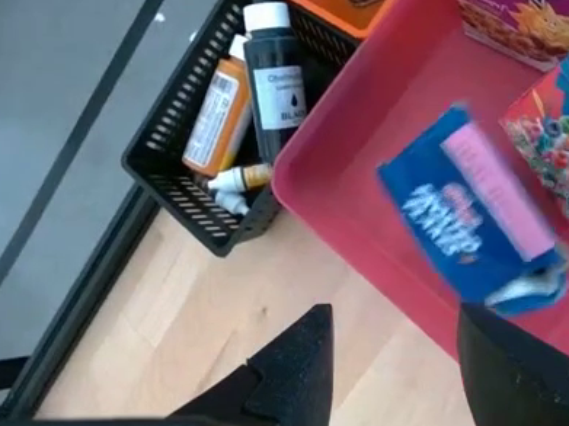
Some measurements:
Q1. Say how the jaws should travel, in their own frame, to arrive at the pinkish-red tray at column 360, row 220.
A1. Left by 3 millimetres, then down by 41 millimetres, then forward by 204 millimetres

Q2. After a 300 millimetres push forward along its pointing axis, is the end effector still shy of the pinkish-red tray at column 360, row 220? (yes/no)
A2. No

